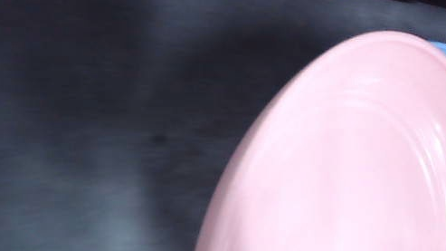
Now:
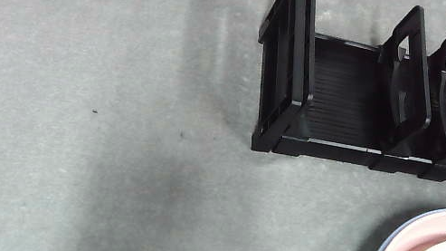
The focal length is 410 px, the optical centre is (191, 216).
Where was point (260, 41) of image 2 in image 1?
out of view
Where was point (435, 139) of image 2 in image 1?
out of view
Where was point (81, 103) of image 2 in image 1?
out of view
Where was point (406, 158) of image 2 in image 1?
out of view
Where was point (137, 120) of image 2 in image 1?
out of view
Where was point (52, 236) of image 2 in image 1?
out of view
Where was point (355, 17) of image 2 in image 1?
out of view
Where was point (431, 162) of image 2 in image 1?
out of view
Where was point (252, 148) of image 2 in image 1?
out of view
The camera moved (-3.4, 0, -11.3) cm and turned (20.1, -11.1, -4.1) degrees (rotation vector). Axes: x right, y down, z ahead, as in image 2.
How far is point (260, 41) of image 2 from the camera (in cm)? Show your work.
In image 1: out of view, so can't triangulate
Depth ≈ 37.9 cm
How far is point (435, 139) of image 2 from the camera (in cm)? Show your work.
In image 1: out of view, so can't triangulate
Depth ≈ 35.9 cm
